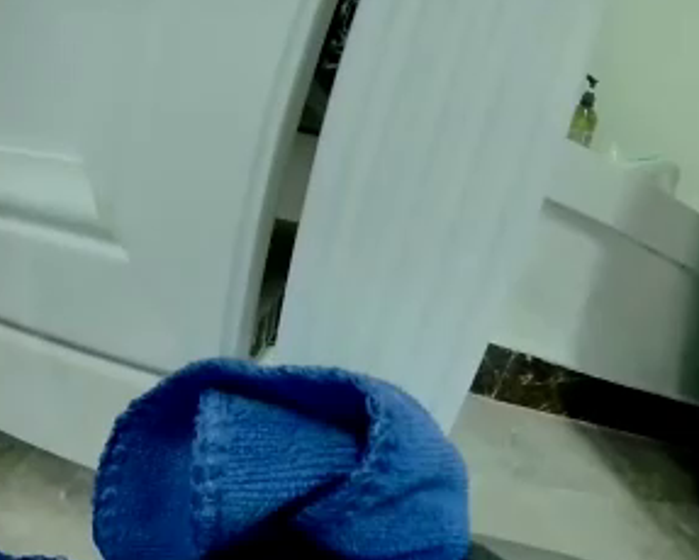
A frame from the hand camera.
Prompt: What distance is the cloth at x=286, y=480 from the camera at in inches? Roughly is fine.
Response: 3 inches

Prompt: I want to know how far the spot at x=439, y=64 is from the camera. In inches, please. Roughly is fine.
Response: 3 inches

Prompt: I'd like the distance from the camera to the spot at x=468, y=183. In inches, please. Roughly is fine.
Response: 3 inches

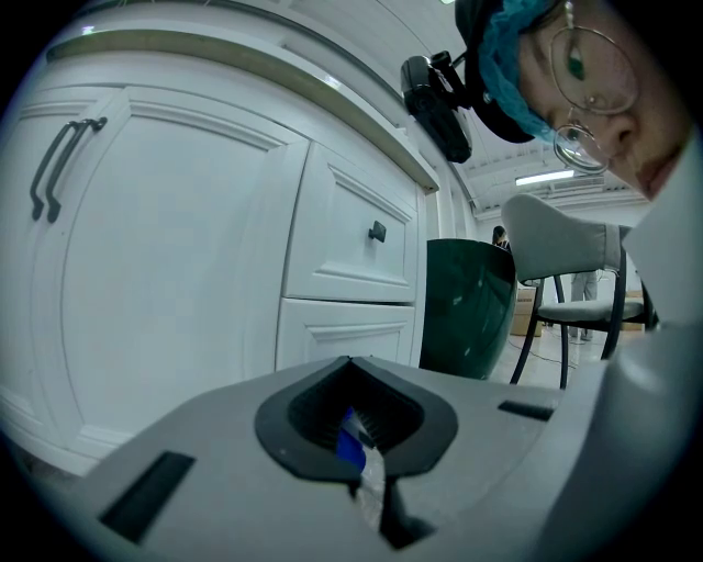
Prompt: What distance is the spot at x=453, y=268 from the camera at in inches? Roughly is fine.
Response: 25 inches

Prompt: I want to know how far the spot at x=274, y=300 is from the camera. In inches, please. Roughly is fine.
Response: 7 inches

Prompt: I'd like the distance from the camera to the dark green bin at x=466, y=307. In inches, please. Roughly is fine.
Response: 25 inches

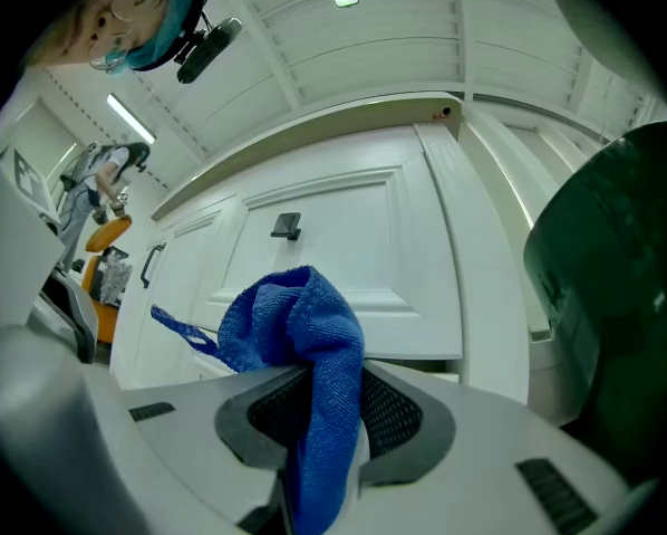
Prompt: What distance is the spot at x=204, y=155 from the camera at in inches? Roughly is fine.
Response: 89 inches

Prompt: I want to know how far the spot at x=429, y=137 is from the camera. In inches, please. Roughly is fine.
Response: 7 inches

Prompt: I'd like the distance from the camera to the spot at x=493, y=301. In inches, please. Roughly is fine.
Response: 4 inches

